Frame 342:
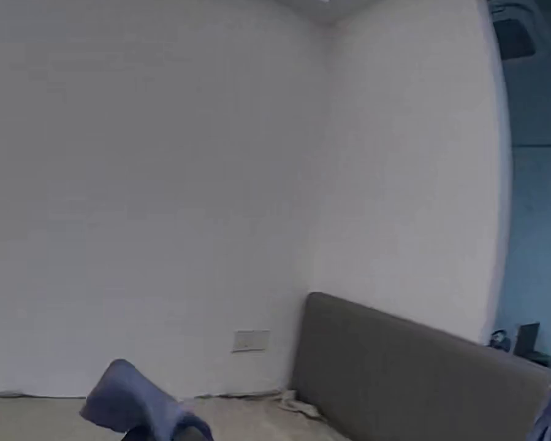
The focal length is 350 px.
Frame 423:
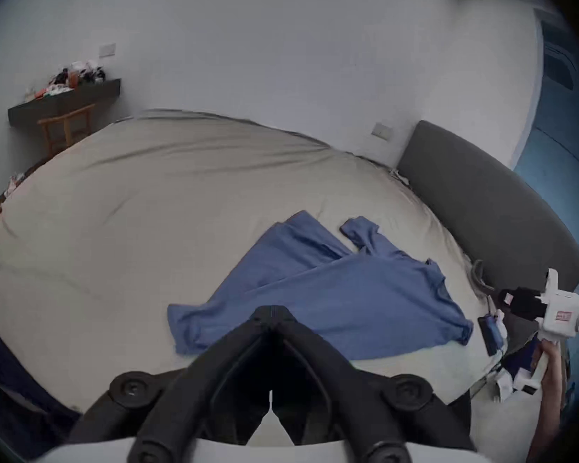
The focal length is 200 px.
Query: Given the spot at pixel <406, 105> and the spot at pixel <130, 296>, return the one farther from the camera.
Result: spot at pixel <406, 105>
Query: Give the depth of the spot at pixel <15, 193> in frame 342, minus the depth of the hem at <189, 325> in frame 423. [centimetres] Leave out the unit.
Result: 65
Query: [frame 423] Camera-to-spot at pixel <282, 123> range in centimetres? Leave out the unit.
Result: 122
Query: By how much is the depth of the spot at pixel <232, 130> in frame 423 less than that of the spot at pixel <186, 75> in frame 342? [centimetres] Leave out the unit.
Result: 30
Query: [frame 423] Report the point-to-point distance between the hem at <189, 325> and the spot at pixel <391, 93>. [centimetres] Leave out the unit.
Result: 164
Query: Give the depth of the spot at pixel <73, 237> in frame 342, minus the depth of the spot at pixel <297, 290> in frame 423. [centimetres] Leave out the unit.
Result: 65
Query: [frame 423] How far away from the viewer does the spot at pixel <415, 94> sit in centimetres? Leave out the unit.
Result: 106
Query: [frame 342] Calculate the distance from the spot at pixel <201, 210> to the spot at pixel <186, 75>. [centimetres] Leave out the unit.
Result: 54
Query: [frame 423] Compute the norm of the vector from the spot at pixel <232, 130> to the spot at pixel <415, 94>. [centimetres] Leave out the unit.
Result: 134
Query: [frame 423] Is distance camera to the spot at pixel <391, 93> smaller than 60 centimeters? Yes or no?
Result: No.
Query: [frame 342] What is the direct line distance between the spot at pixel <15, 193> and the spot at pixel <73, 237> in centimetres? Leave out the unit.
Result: 25
